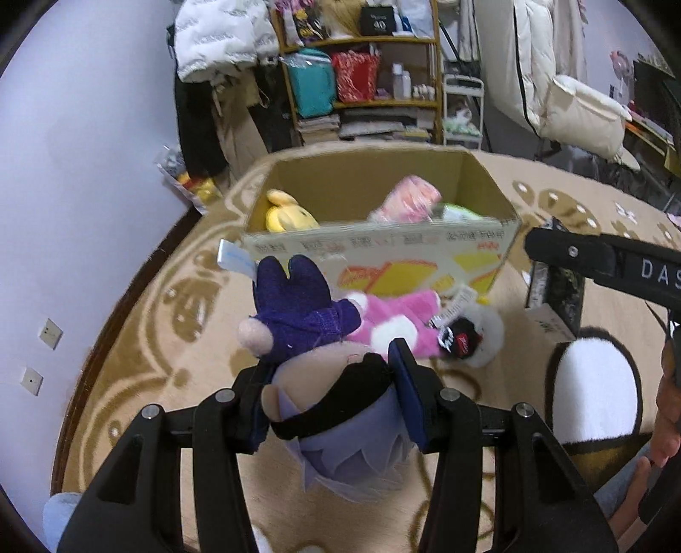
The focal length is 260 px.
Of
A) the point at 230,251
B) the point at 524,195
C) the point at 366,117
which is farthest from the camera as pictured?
the point at 366,117

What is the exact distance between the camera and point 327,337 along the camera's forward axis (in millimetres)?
103

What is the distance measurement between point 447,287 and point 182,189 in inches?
47.01

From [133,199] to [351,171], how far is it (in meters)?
1.074

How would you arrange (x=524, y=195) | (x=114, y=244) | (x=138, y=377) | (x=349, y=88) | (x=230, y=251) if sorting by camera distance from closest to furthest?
(x=230, y=251), (x=138, y=377), (x=524, y=195), (x=114, y=244), (x=349, y=88)

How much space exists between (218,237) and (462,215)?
0.361m

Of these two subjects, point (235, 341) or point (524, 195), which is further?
point (524, 195)

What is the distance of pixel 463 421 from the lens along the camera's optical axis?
0.196 feet

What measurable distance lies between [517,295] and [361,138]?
3.664 feet

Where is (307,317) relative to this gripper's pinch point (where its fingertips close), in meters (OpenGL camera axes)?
(-0.011, 0.019, 0.028)

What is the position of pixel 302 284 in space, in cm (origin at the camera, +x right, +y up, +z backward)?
(-1.5, -0.3, -11.7)

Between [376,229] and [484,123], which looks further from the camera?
[484,123]

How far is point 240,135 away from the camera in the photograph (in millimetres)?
1006

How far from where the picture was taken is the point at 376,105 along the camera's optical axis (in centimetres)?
102.2

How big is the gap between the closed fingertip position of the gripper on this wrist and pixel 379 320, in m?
0.088

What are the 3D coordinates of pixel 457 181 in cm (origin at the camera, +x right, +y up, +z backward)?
(15.9, 12.6, -30.4)

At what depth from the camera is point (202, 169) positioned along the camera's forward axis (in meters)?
0.979

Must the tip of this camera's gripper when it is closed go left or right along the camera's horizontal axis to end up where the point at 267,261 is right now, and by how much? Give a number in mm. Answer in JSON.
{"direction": "left", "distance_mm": 30}

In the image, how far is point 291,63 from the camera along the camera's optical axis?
810 mm

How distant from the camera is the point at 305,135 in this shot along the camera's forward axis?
43.15 inches

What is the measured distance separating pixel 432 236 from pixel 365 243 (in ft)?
0.176

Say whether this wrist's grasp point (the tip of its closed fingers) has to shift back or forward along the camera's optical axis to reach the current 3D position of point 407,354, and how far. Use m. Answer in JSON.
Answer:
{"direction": "back", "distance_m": 0.035}

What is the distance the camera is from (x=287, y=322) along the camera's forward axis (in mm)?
98

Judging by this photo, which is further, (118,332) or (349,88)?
(349,88)

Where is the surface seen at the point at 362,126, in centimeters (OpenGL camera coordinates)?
(12.2, 71.6, -109.5)

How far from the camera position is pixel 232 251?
0.099m

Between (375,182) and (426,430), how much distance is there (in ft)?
0.980
